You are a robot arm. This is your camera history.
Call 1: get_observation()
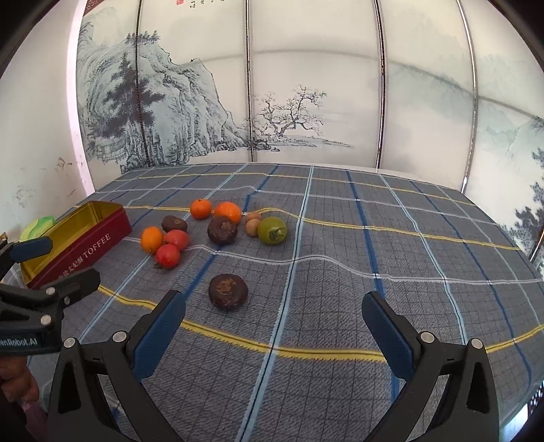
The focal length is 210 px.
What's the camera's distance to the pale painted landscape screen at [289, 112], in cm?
68 centimeters

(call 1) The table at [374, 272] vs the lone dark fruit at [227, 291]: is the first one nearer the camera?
no

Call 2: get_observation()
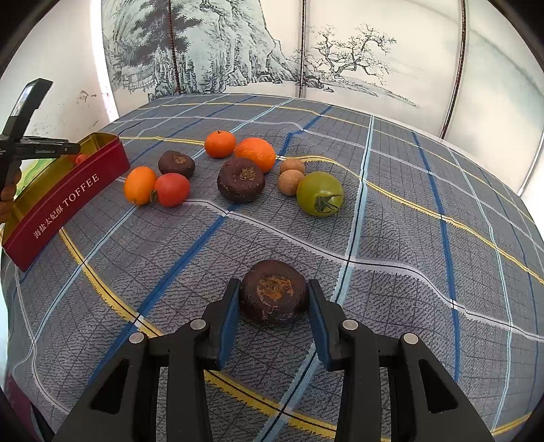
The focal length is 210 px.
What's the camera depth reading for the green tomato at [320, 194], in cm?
15 centimeters

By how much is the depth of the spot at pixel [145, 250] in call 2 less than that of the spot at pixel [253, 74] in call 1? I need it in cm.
48 centimeters

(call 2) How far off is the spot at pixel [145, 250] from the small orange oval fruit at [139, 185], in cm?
7 centimeters

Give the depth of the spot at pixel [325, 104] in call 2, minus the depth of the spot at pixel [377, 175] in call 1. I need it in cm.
-11 centimeters

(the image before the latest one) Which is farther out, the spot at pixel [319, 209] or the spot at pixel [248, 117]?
the spot at pixel [248, 117]

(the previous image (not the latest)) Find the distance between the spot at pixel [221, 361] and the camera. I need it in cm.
15 centimeters

